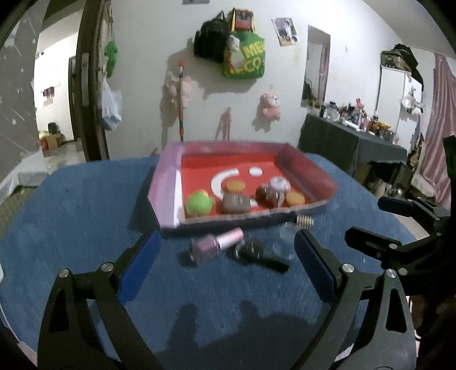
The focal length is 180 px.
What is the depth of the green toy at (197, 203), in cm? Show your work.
Real span: about 4.7 cm
Endpoints: (185, 207), (213, 200)
Span in the image = sqrt((213 - 185)^2 + (207 - 200)^2) = 29 px
Depth = focal length * real span / span in the image = 180 * 4.7 / 29 = 29.2 cm
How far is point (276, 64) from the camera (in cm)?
121.5
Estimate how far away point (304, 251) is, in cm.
8.9
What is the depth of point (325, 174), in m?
0.32
